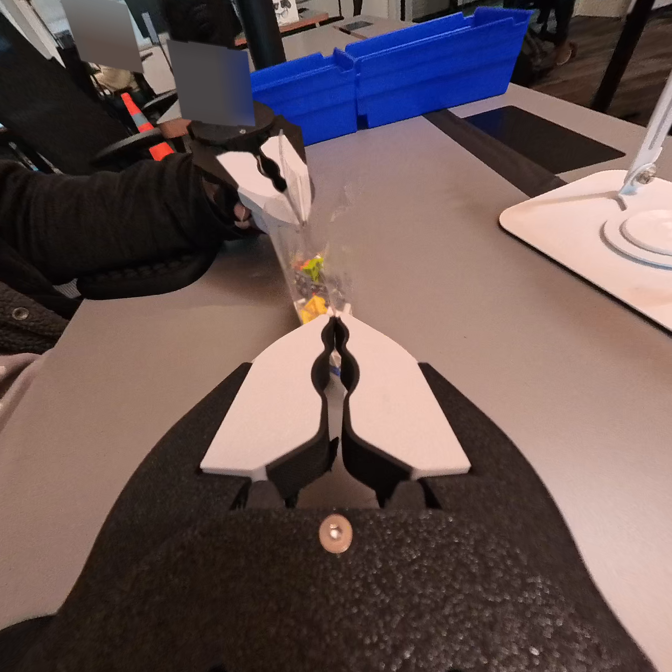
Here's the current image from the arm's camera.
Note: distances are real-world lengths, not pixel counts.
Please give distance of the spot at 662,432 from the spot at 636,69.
around 385.2 centimetres
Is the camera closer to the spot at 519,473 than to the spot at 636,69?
yes
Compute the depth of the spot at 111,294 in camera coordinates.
around 34.8 centimetres
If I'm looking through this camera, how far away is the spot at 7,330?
around 29.4 centimetres
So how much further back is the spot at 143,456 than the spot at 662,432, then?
around 5.1 centimetres
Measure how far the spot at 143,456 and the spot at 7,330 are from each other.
around 23.6 centimetres
